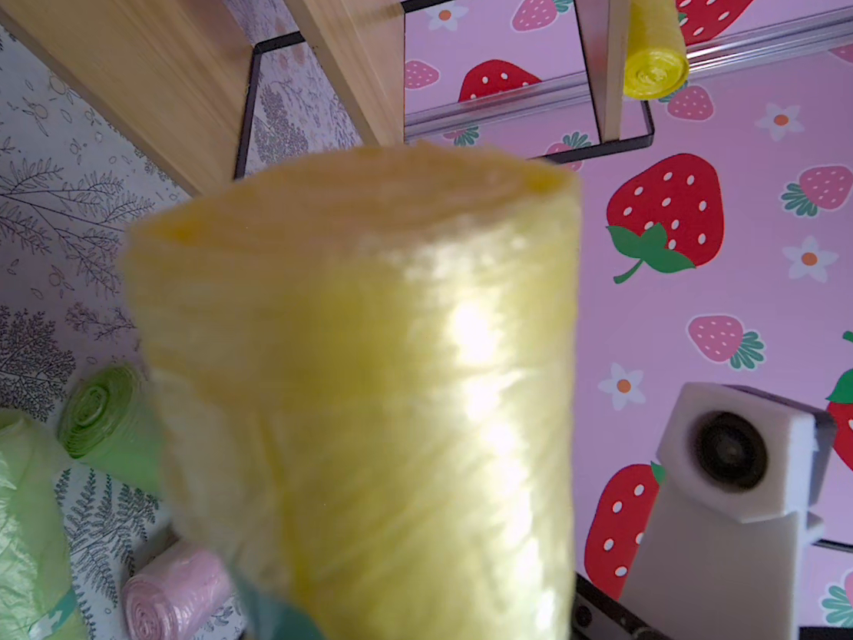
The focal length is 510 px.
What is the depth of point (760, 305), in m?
0.694
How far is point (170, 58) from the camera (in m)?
0.406
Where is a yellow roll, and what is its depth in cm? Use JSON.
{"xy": [654, 41], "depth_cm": 33.8}
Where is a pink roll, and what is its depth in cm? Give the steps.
Location: (178, 588)
Edge pixels: (147, 565), (198, 630)
Apparent span = √((198 - 147)² + (630 - 565)²) = 83 px
Real span ≈ 4.9 cm
Distance from the camera = focal length × real span / apparent span = 510 × 4.9 / 83 = 30.1 cm
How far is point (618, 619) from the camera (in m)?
0.120
